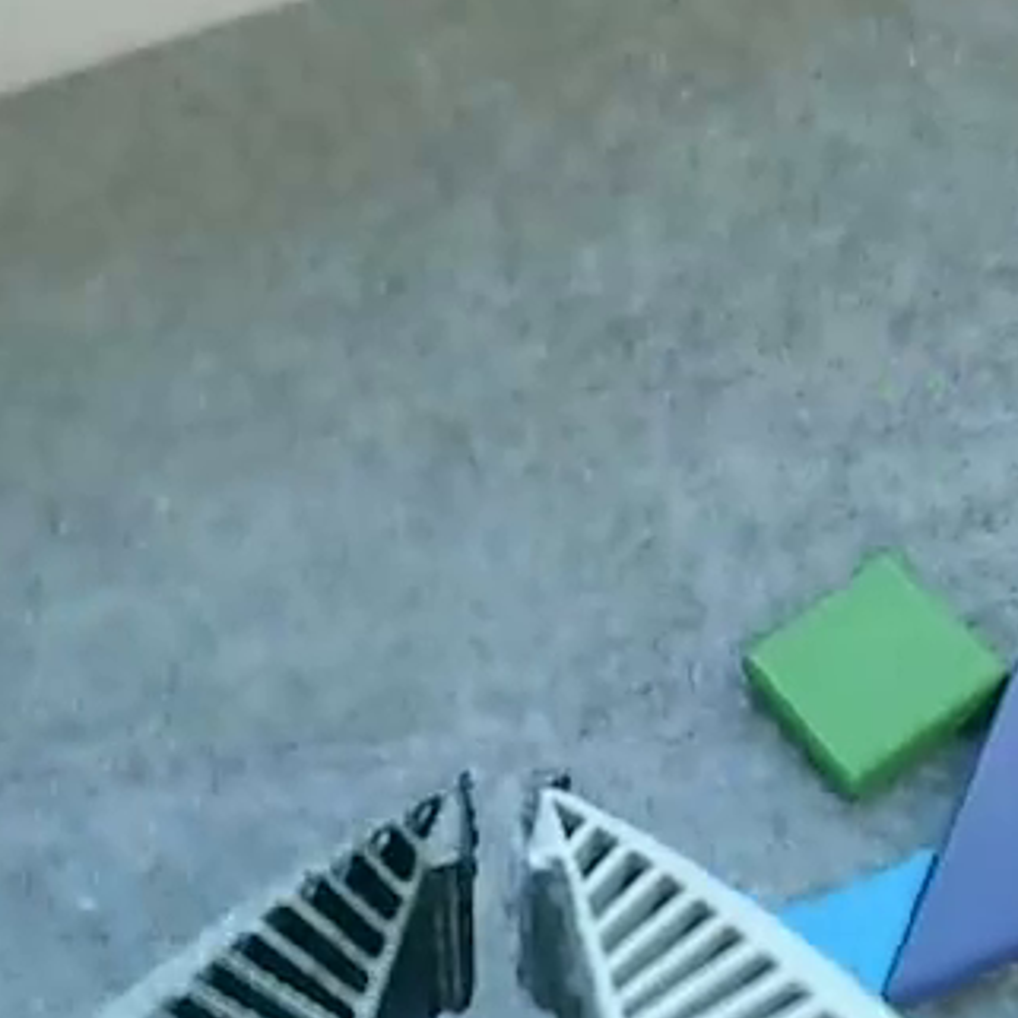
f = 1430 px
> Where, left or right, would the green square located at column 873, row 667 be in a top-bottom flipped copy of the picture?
Right
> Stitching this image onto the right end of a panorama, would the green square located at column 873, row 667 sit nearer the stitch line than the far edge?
No
